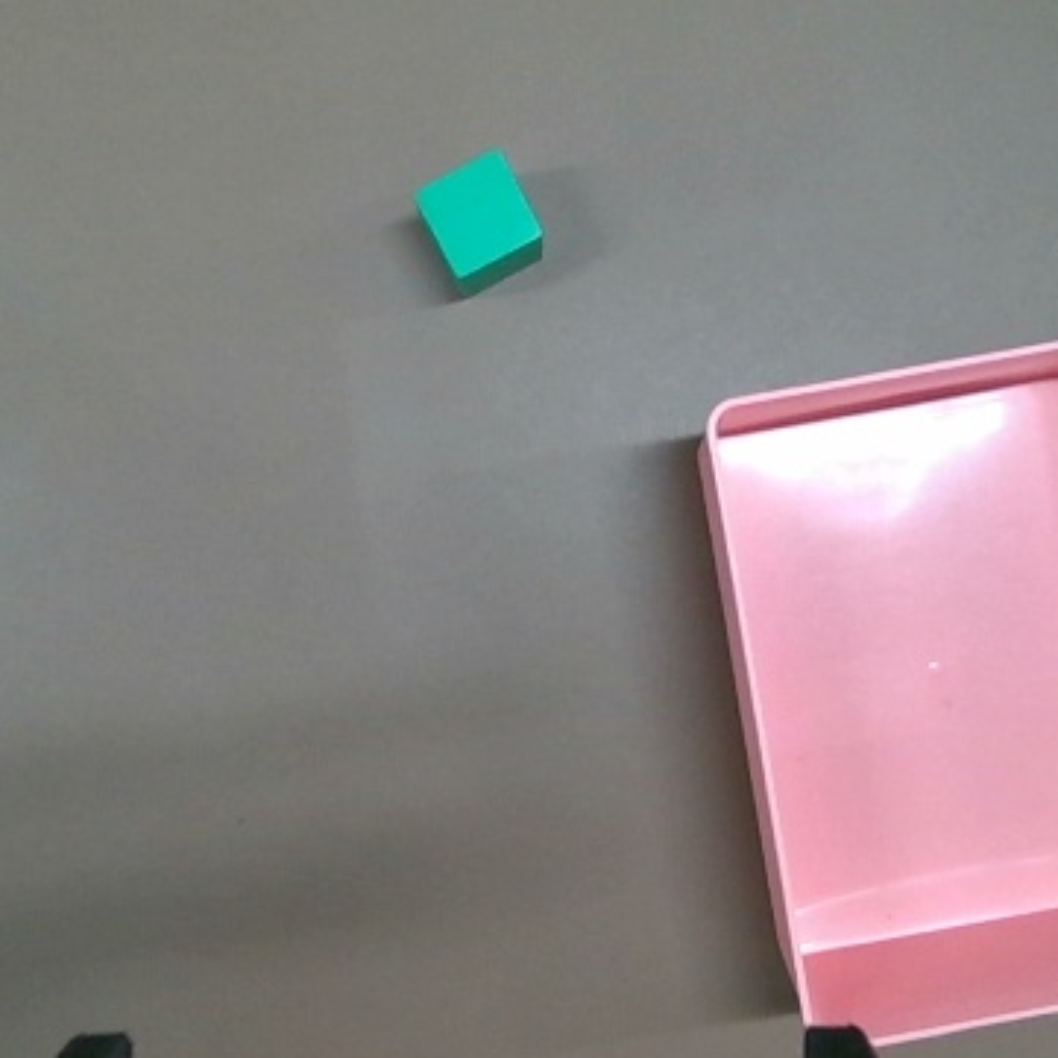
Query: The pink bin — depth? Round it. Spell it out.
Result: sixty-two centimetres
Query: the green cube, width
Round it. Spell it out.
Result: five centimetres
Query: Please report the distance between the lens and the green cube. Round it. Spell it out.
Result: fifty-six centimetres
